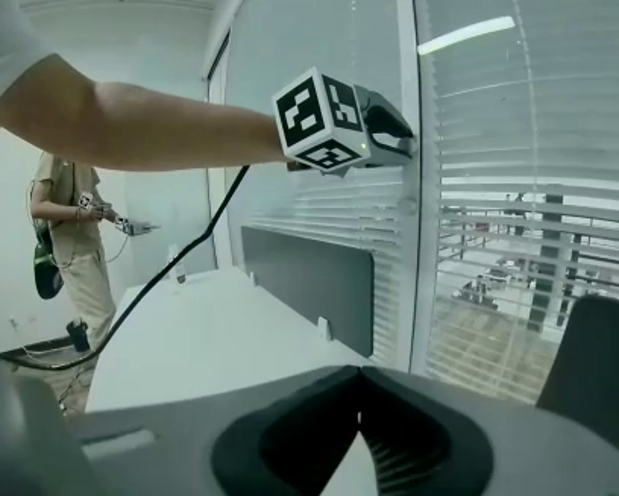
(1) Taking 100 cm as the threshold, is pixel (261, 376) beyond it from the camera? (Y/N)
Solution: N
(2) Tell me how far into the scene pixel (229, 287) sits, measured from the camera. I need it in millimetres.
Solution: 968 mm
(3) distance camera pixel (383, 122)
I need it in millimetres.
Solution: 294 mm
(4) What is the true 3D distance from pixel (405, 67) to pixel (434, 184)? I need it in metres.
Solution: 0.207 m
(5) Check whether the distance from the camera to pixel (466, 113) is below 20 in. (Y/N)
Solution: Y
